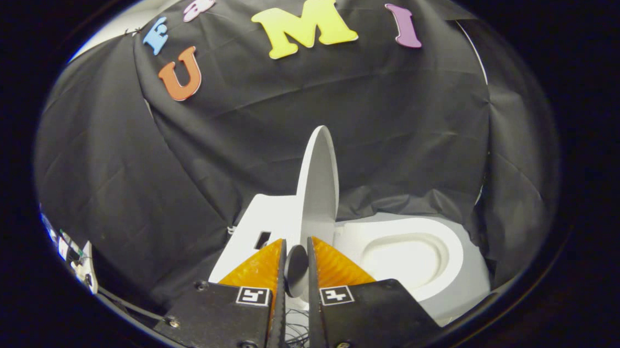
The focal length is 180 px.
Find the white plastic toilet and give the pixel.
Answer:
(438, 277)

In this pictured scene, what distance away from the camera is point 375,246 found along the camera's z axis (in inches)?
18.97

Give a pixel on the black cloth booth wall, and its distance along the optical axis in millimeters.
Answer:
[271, 128], 852 millimeters

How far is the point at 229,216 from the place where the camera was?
1241mm

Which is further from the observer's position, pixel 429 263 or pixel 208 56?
pixel 208 56

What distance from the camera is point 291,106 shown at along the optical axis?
2.497ft

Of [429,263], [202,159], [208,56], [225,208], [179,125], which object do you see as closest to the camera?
[429,263]

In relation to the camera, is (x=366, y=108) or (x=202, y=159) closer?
(x=366, y=108)

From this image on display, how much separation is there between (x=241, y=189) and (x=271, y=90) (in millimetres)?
795

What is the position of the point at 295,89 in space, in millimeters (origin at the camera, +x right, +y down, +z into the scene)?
(-57, -427, 702)

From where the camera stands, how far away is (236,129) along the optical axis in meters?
0.872

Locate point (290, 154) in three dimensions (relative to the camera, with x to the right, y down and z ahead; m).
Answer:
(-0.104, -0.118, 0.944)

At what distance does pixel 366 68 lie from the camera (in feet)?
1.945

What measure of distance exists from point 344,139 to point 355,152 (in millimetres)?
101

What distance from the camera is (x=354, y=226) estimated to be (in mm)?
549

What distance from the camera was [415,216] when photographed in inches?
37.92

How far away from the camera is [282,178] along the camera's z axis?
107.0 cm

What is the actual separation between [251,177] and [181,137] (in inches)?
21.86

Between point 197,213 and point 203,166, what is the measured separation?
1.233ft
